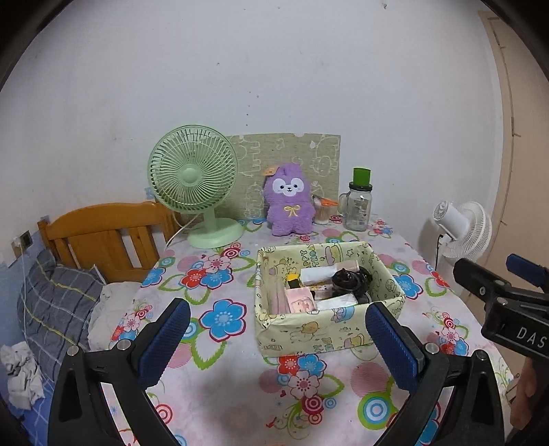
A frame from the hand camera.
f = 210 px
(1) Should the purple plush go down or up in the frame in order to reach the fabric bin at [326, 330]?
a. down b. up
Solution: a
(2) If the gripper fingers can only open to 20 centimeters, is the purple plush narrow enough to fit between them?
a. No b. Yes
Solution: b
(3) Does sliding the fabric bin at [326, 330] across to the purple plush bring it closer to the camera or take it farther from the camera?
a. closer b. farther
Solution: b
